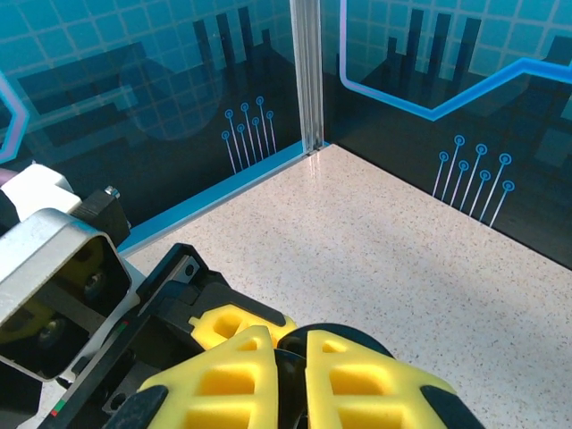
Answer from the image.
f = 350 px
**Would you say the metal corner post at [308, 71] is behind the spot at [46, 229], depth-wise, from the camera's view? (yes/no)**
yes

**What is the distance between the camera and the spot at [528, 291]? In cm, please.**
48.7 cm

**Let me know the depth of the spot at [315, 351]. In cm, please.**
7.6 cm

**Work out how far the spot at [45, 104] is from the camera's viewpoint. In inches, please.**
19.4 in

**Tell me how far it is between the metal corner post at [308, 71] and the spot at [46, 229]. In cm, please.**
70.6 cm

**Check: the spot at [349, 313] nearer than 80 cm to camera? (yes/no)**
yes

